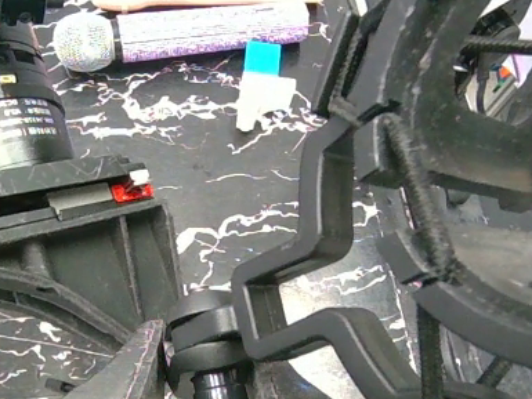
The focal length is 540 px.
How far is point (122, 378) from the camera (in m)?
0.103
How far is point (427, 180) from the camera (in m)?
0.084
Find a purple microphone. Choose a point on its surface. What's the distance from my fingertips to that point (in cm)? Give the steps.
Where the fingertips would meet: at (205, 341), depth ≈ 14.9 cm
Purple microphone: at (91, 42), depth ≈ 47.5 cm
Forward = object depth - fingertip depth = 47.5 - 14.9 = 32.6 cm
Right of the fingertips ≈ -10.4 cm
Down from the fingertips ≈ -22.4 cm
Distance = √(forward² + right² + down²) = √(32.6² + (-10.4)² + (-22.4)²) = 40.9 cm
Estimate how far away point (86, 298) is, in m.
0.227
